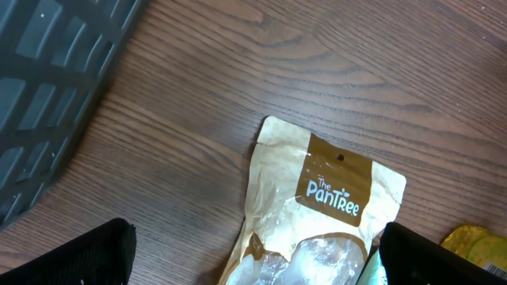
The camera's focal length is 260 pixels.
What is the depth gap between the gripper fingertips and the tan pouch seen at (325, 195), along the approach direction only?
104 millimetres
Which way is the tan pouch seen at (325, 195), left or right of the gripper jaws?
right
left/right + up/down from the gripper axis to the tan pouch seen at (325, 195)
60 millimetres to the right, then 62 millimetres down
